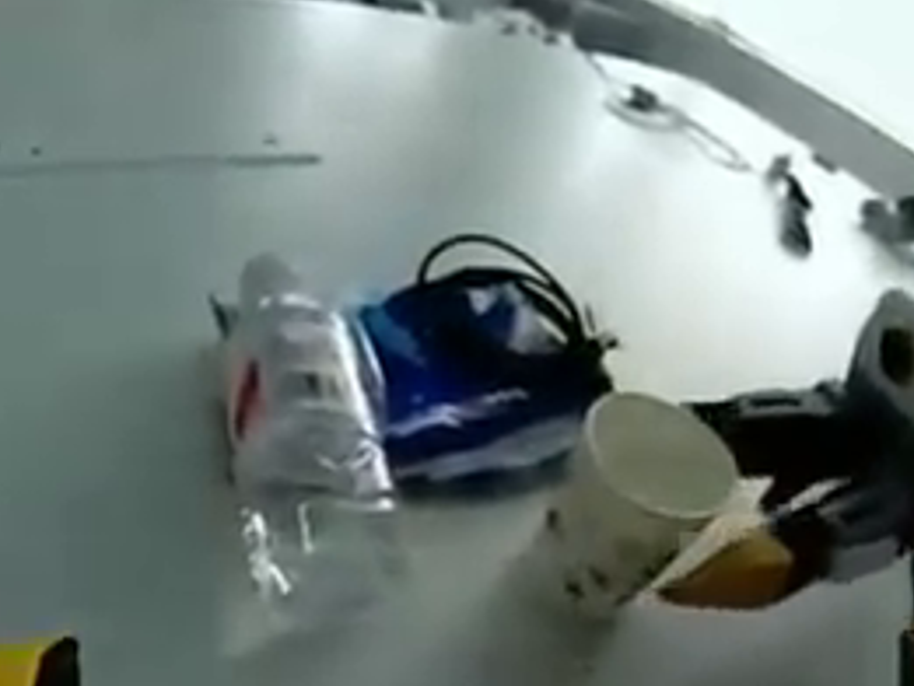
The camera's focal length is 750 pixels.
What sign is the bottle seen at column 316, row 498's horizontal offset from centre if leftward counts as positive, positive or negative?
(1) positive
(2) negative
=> 1
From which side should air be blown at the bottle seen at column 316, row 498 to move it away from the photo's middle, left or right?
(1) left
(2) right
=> 2
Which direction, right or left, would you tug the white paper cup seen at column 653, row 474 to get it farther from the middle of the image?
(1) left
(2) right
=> 2
